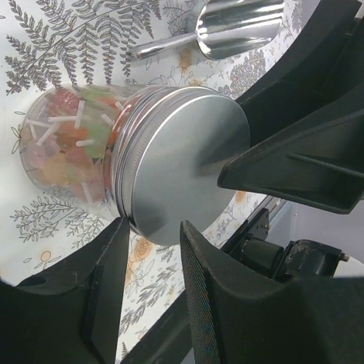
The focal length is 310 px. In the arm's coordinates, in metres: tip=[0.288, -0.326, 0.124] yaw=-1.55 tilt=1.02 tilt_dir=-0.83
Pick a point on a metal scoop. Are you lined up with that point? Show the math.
Metal scoop: at (238, 26)
Spot straight below the gripper: (147, 224)
Offset right in the picture ≈ 0.195 m
Offset up in the picture ≈ 0.128 m
Picture right, in the arm's axes = (cos(yaw), sin(yaw)) = (cos(-1.55), sin(-1.55)) = (0.021, -1.000)
Picture up, in the arm's axes = (-sin(yaw), cos(yaw)) = (1.000, 0.021)
Move = offset right × picture right + offset up × picture up = 0.195 × (0.021, -1.000) + 0.128 × (1.000, 0.021) = (0.132, -0.192) m
Target = tip + move = (0.288, -0.326) + (0.132, -0.192) = (0.420, -0.518) m
Distance to move = √(0.132² + (-0.192)²) = 0.233 m
Lined up (within 0.02 m)? 0.233 ≥ 0.02, so no
